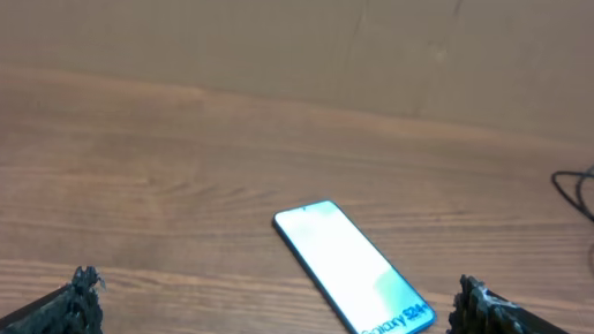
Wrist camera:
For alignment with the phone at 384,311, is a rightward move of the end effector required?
yes
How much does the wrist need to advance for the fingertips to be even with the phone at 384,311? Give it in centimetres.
The gripper's remaining advance to be level with the phone at 384,311 is 15.0 cm.
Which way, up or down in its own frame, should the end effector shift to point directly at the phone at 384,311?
To aim directly at the phone at 384,311, the end effector must shift, in its own frame, down.
